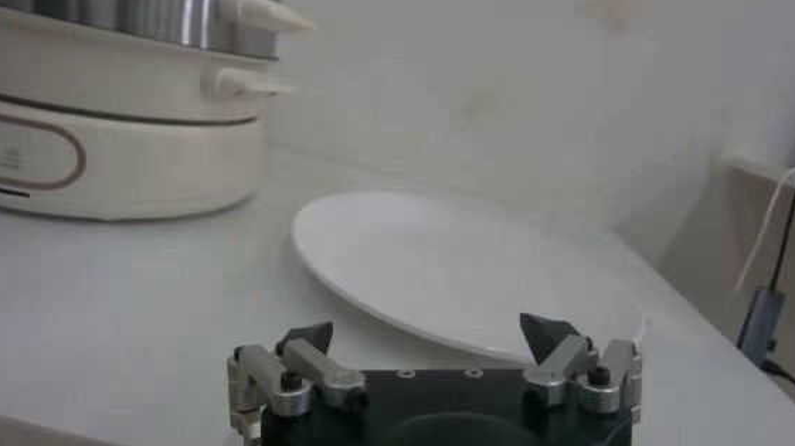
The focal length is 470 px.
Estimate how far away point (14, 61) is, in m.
0.32
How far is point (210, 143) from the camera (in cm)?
40.3
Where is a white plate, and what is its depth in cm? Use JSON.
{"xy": [442, 265], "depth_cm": 44.3}
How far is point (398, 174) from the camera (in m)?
0.76
